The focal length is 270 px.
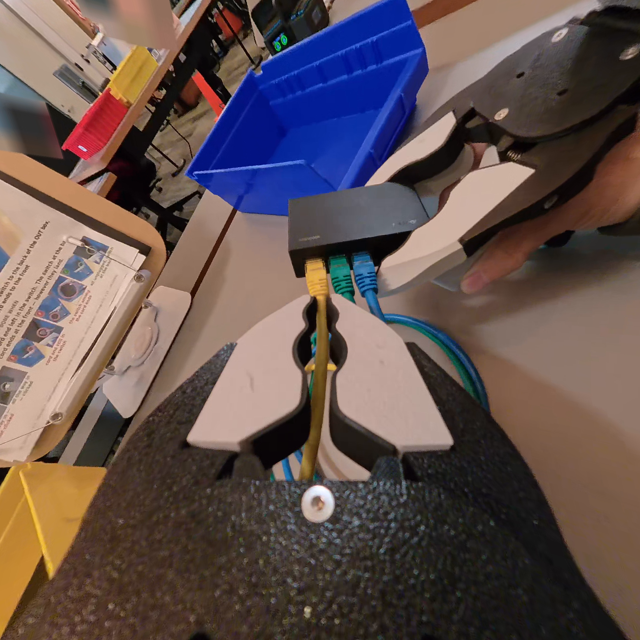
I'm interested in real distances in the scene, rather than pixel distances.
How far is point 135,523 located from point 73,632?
0.046ft

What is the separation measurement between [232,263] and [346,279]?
0.345 meters

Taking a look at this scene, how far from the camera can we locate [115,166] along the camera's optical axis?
1.445 m

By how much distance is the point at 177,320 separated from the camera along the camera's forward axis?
1.514 feet

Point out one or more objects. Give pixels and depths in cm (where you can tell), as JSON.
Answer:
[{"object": "yellow cord", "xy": [316, 275]}, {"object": "blue cord", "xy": [364, 275]}, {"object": "black switch", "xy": [353, 218], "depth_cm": 16.2}, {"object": "blue bin", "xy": [311, 114], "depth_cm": 45.1}, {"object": "wooden stand", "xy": [148, 241], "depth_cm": 37.5}, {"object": "green cord", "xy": [341, 275]}]

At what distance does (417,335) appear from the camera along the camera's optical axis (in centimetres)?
23.8

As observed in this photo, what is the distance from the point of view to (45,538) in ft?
0.794

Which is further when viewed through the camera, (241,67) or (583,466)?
(241,67)

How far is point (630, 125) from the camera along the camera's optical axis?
0.346 feet

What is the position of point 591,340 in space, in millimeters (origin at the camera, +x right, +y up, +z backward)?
(178, -13, -176)

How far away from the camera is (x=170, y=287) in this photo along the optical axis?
535 millimetres

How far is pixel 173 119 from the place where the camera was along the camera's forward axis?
4.247 meters

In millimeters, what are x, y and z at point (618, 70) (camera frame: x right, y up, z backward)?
(119, 99, -107)

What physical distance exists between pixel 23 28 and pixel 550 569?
320.76 inches

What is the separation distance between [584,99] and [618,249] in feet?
0.425

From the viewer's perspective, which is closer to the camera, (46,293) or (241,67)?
(46,293)

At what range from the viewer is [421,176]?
17.8 centimetres

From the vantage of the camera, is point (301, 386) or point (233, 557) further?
point (301, 386)
